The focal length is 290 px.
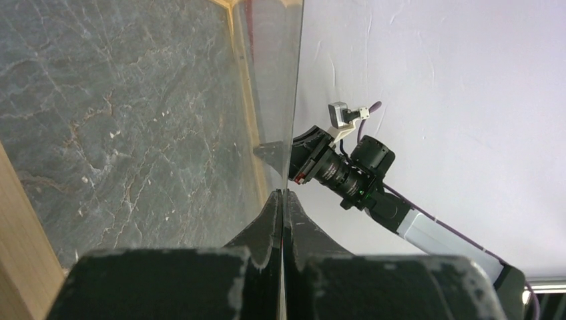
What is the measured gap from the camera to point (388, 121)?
66.8 centimetres

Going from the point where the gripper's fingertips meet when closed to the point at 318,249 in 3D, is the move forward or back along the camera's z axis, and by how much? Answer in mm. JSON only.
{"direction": "back", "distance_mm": 72}

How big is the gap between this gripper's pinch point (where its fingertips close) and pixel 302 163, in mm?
337

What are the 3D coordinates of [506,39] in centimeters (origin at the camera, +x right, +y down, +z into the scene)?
(44.2, -24.7, 57.9)

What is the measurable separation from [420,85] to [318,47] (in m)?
0.24

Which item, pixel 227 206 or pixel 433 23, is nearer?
pixel 227 206

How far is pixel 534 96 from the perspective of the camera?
2.043 ft

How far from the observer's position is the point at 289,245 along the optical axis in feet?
0.27

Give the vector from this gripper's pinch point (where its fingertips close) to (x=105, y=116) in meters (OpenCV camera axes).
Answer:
(-0.097, -0.043, 0.007)

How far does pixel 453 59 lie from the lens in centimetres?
60.2

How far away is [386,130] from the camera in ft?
2.22

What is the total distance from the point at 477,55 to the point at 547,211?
1.540 feet

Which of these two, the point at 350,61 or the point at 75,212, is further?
the point at 350,61

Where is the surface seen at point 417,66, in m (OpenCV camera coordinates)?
(0.276, -0.203, 0.613)

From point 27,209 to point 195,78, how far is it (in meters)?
0.21

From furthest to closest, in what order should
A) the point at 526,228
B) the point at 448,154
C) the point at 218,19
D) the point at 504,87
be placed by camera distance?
the point at 526,228, the point at 448,154, the point at 504,87, the point at 218,19

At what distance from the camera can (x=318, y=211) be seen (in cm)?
79.4

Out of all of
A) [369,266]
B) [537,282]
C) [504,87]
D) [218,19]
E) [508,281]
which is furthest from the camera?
[537,282]

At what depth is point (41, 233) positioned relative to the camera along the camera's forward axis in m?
0.10

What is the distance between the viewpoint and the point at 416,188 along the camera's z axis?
73.8 cm

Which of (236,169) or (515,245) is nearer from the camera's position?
(236,169)

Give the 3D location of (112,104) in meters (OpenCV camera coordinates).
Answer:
(-0.099, -0.032, 0.162)

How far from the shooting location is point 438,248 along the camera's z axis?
49.3cm

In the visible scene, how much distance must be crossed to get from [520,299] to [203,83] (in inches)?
22.70

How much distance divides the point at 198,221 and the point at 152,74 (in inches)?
5.13

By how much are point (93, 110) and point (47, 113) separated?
0.089 ft

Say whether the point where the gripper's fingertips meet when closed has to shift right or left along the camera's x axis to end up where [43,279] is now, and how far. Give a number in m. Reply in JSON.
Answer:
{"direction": "left", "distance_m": 0.080}
